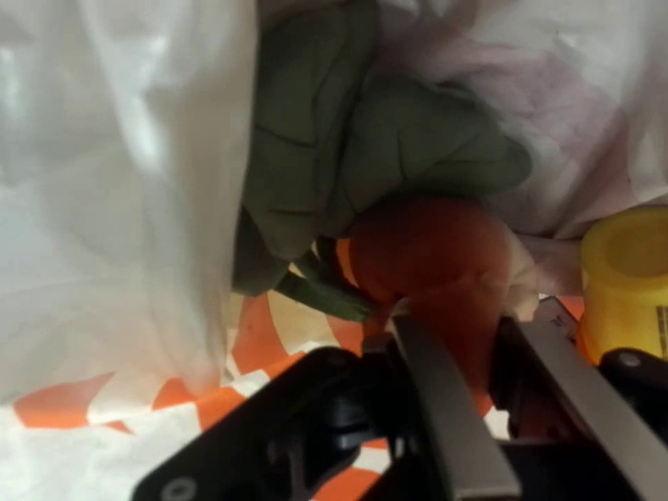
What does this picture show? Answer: A dim close-up shows a black and silver gripper at a soft-looking reddish object beside green leaf shapes, with white plastic, a yellow container and an orange-and-white patterned surface around them.
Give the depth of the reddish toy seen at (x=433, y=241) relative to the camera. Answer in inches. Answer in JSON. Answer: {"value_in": 5.8}
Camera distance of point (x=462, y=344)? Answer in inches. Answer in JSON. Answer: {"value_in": 5.3}
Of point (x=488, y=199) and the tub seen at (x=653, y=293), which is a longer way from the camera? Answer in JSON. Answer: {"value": "point (x=488, y=199)"}
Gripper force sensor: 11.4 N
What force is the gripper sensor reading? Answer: 11.4 N
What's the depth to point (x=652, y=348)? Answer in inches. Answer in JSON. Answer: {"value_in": 6.1}
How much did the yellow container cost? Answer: The photo can't tell us that.
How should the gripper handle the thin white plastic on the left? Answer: Gently, without snagging or tearing it.
